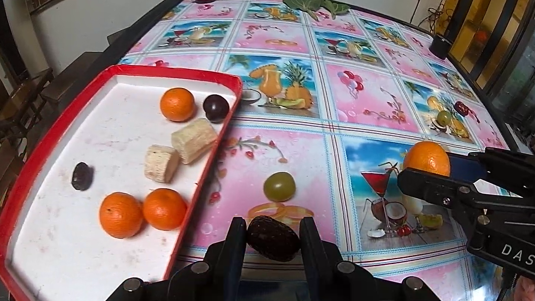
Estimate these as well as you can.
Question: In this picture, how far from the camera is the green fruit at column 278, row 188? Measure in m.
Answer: About 0.182 m

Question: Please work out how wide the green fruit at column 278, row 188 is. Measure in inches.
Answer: About 1.0 in

